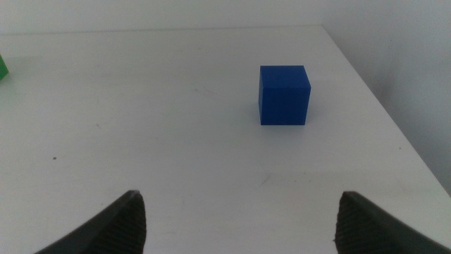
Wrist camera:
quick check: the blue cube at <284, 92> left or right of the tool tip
Right
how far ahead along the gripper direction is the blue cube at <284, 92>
Approximately 23.5 cm
